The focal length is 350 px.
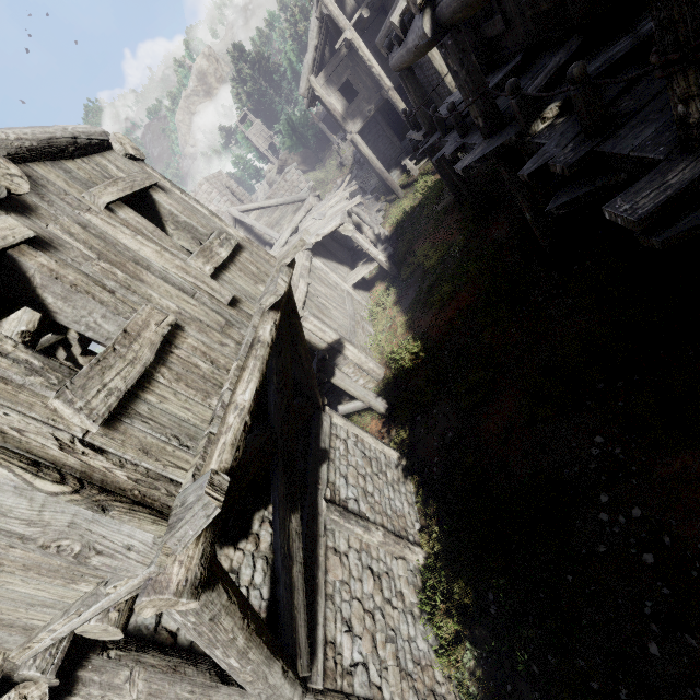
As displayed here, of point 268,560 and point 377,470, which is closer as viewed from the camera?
point 268,560

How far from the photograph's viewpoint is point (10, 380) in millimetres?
2102

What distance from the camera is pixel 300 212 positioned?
60.8ft

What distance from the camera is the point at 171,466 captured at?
2445mm

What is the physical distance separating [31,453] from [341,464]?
584 cm

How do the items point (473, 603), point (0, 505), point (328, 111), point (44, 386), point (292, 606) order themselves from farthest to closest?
point (328, 111) → point (473, 603) → point (292, 606) → point (44, 386) → point (0, 505)

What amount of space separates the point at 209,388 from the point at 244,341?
815 millimetres

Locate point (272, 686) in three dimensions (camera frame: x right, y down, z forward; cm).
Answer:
(-73, 319, 332)

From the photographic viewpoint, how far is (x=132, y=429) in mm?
2426

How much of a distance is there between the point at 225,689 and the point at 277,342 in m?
3.96

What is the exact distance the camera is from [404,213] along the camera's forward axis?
18.8m

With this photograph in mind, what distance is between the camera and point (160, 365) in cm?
293

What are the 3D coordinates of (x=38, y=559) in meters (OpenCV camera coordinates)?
(-1.83, 1.23, 2.06)

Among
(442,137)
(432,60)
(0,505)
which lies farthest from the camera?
(432,60)

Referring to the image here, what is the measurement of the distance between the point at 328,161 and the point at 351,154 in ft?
35.4

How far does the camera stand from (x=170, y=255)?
3887mm

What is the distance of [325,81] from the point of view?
18.4 m

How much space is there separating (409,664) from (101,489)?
5676mm

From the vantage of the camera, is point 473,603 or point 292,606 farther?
point 473,603

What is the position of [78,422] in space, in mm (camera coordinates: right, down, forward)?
(-1700, 455, 2189)

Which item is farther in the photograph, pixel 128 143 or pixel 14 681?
pixel 128 143

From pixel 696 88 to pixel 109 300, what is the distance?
4960 millimetres

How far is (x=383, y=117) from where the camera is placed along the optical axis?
76.7 ft
